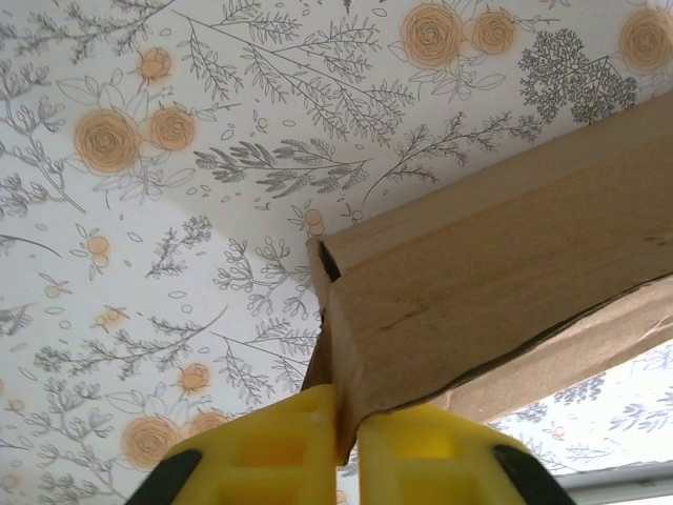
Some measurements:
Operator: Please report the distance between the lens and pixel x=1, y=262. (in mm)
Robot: 258
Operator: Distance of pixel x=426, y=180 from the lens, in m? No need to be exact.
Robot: 0.27
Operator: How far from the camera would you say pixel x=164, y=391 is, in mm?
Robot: 276
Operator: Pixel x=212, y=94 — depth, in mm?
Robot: 255
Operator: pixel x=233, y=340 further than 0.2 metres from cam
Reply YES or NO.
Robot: YES
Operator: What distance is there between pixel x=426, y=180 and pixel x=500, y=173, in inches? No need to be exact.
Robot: 2
